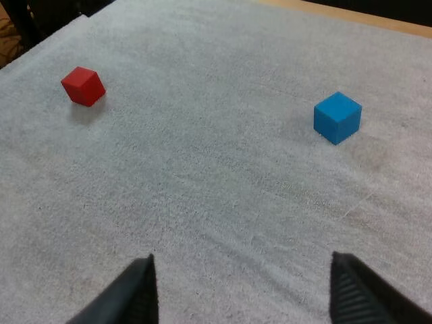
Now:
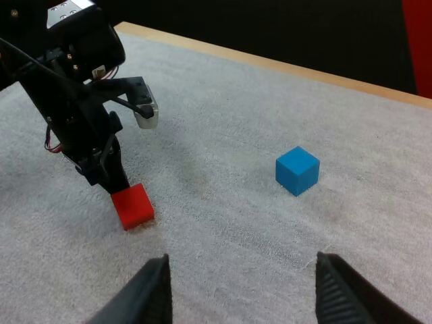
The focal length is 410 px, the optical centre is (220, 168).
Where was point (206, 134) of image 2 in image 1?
[240, 83]
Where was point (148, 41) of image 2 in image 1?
out of view
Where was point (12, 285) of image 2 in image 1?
[56, 233]
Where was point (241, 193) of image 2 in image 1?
[277, 143]
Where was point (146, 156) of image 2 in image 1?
[180, 108]
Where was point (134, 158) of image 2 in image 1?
[168, 110]
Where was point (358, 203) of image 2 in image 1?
[402, 151]
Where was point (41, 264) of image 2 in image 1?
[82, 213]
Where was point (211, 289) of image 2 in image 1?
[248, 237]
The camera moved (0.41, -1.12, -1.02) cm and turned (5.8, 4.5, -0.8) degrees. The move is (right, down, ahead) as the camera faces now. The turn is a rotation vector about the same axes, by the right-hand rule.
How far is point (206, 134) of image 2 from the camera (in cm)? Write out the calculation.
In image 1: (240, 83)
Lens distortion: small
Without the rotation = (240, 83) rotated by (-5.8, -4.5, 0.8) degrees = (209, 126)
Shift in y = 126 - 134 = -8 px, too small to triangulate
Estimated depth: about 63.7 cm
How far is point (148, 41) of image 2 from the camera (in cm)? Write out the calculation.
In image 1: out of view, so can't triangulate
Estimated depth: about 86.9 cm
